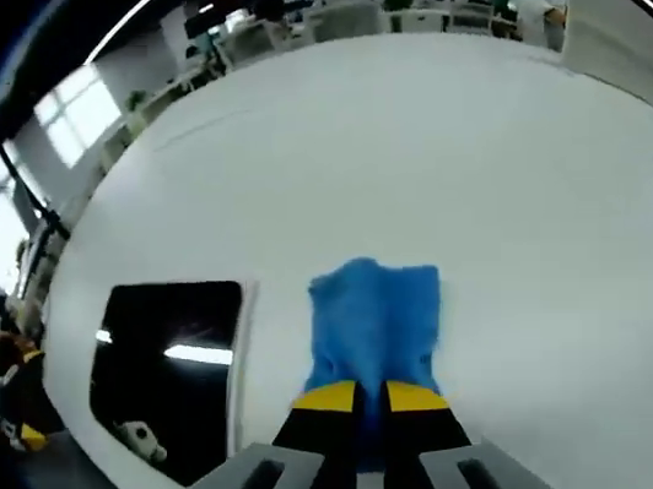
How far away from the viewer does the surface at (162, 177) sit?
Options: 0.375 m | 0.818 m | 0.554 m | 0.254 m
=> 0.375 m
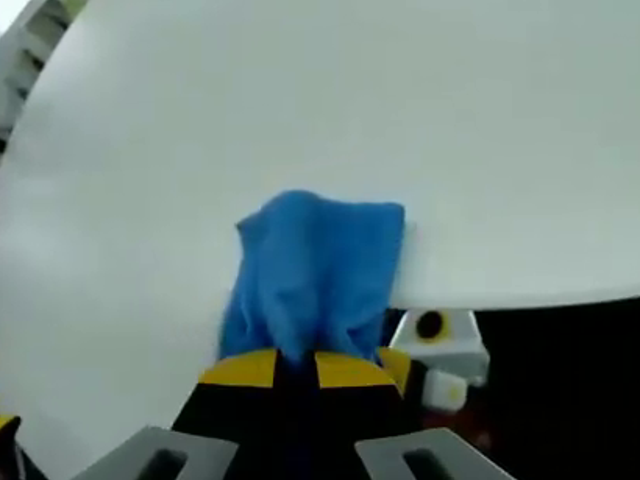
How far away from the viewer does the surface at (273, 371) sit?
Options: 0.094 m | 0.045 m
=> 0.094 m
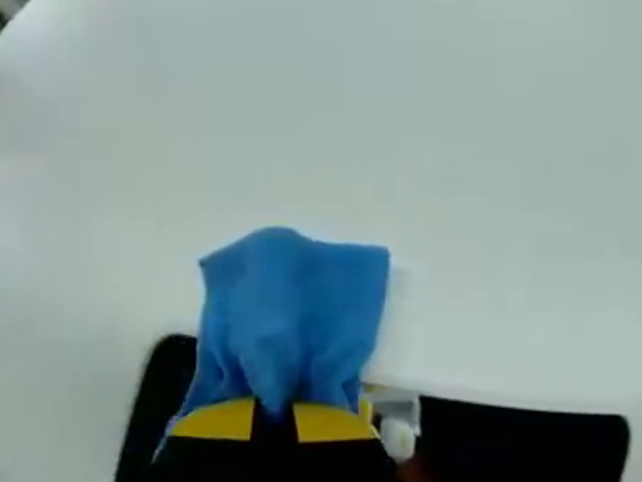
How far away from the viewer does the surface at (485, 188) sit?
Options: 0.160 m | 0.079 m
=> 0.160 m
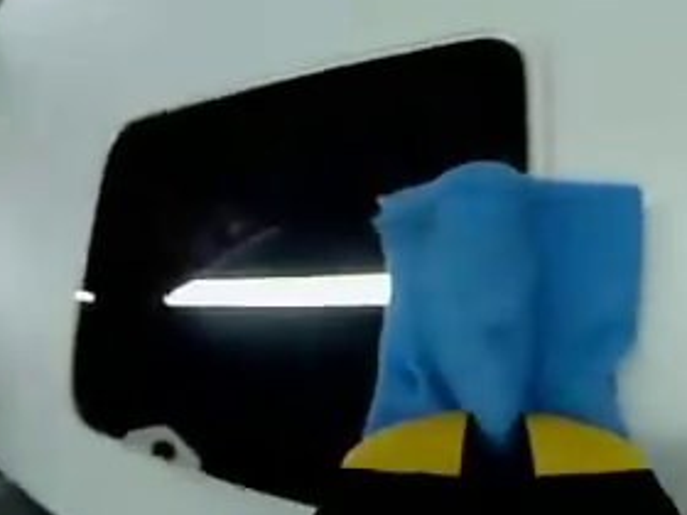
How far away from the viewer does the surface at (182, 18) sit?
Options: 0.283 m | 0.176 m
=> 0.283 m
